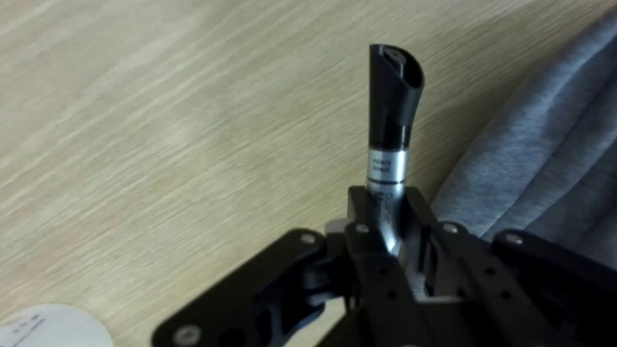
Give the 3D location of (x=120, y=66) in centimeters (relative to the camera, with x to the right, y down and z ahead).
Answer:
(-9.9, -5.7, 20.3)

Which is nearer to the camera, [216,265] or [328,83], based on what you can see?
[328,83]

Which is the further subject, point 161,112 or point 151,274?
point 151,274

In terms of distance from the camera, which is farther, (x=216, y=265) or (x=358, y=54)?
(x=216, y=265)

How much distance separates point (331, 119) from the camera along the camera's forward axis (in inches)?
8.74

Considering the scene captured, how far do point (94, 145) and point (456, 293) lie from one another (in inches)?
7.81

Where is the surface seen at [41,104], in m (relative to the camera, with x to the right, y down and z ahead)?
(-0.142, -0.037, 0.205)

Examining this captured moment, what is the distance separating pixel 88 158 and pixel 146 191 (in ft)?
0.116

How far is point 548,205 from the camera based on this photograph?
0.212 meters

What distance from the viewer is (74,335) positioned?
0.698ft

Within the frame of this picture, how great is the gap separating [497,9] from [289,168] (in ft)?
0.489

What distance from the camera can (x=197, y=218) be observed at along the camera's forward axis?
230mm

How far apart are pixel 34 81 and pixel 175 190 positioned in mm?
91

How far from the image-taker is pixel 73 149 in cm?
21.3

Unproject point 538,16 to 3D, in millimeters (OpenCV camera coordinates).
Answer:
(132, -90, 218)

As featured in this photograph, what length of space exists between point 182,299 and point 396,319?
19.9cm

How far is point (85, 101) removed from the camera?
20.7 centimetres

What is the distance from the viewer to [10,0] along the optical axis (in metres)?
0.191

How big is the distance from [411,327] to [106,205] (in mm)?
201

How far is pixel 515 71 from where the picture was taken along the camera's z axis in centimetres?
22.6

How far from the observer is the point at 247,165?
22.4 cm
